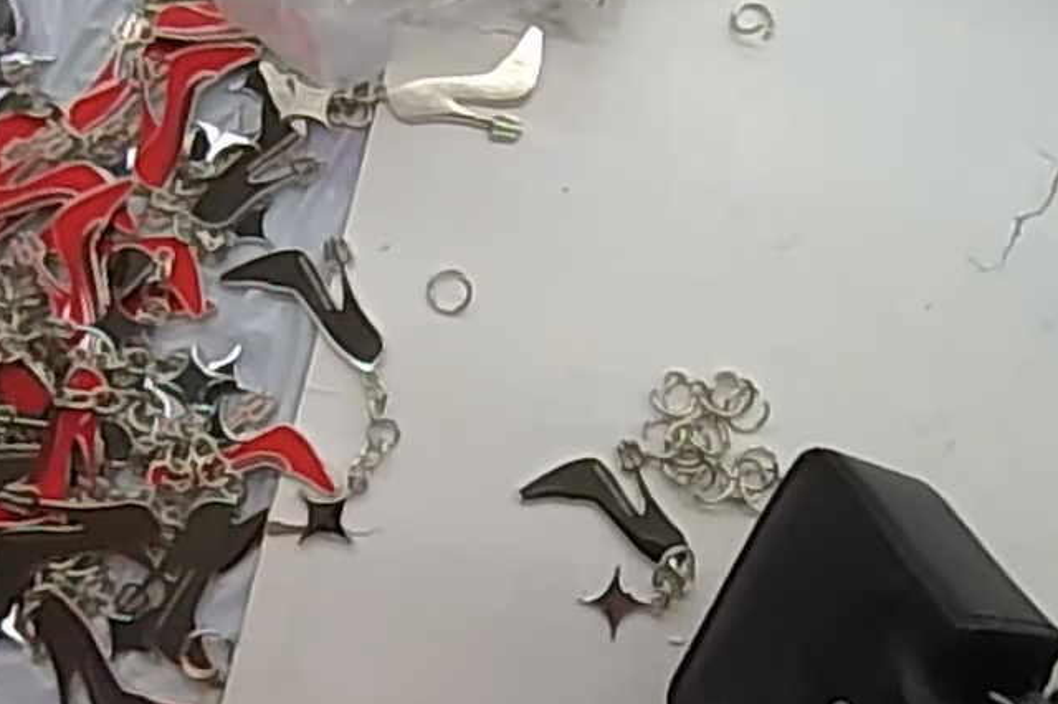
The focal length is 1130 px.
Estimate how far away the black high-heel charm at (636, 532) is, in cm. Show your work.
Edge pixels: (567, 461), (664, 613)
True size ≈ 4.8 cm
Apparent size = √((664 - 567)² + (613 - 461)²) = 180 px
Depth = focal length × true size / apparent size = 1130 × 4.8 / 180 = 30.1 cm
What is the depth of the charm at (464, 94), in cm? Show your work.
Edge pixels: (384, 105), (545, 38)
True size ≈ 4.9 cm
Apparent size = √((545 - 384)² + (105 - 38)²) = 174 px
Depth = focal length × true size / apparent size = 1130 × 4.9 / 174 = 31.8 cm
